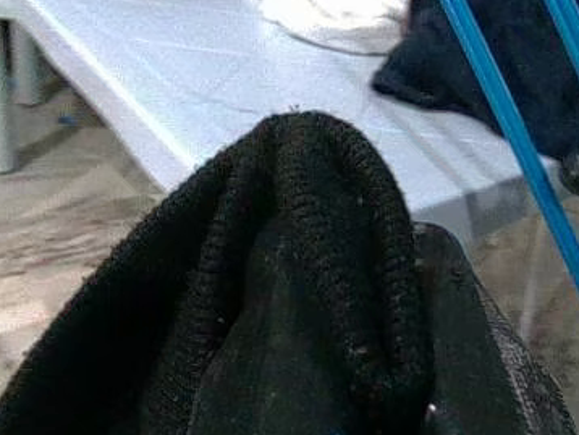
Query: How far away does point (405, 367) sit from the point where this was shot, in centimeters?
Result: 6.0 centimeters.
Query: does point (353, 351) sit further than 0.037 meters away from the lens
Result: Yep.
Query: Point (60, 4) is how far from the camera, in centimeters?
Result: 65.8 centimeters.
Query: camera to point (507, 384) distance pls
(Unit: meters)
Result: 0.063 meters.
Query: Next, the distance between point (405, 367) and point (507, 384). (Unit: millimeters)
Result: 11 millimeters.
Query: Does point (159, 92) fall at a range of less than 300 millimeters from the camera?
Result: Nope.
